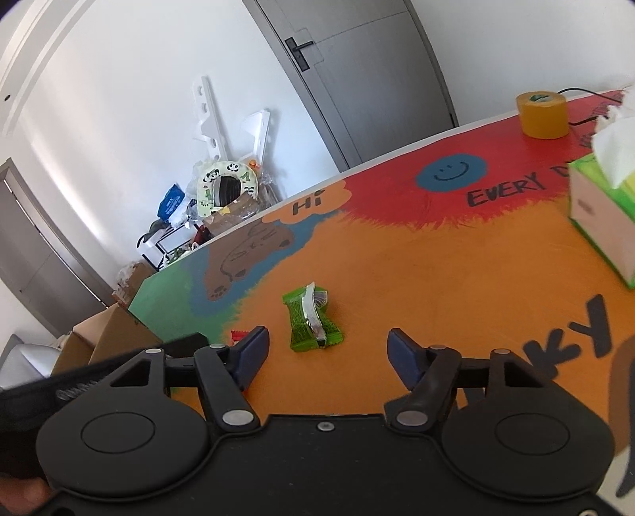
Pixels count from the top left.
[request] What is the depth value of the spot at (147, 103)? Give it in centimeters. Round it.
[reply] Measured from the camera, the spot at (147, 103) is 147 cm away.
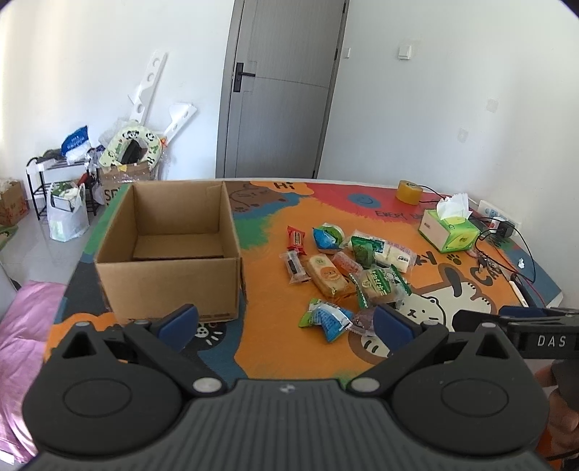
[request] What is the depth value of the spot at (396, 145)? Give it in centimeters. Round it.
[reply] Measured from the camera, the spot at (396, 145) is 130 cm away.
